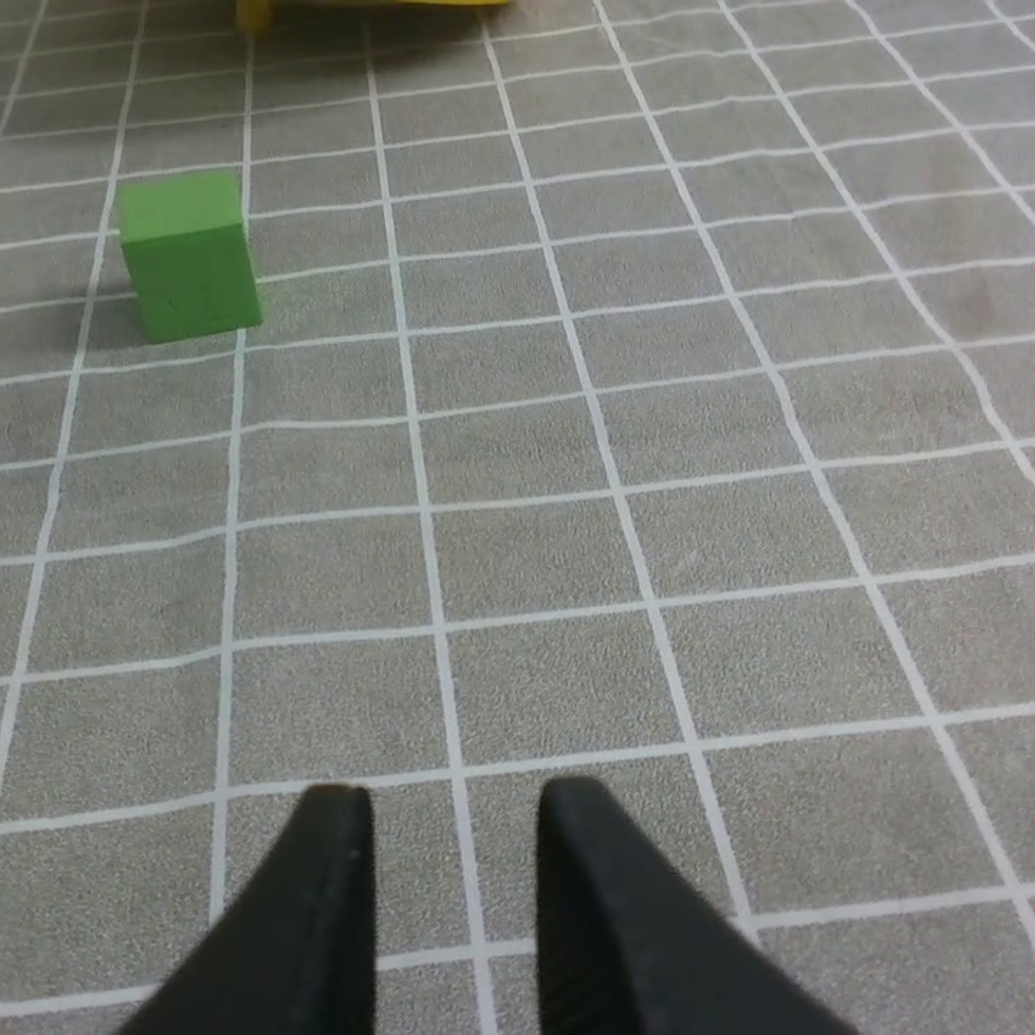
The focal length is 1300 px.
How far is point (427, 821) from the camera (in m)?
0.263
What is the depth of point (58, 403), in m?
0.384
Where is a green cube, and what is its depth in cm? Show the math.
Location: (180, 213)
Endpoints: (173, 177), (201, 335)
Apparent span = √((201 − 173)² + (335 − 177)²) = 160 px
Real span ≈ 4.9 cm
Depth = focal length × real span ÷ apparent span = 1300 × 4.9 ÷ 160 = 39.8 cm
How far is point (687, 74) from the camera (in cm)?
50.3
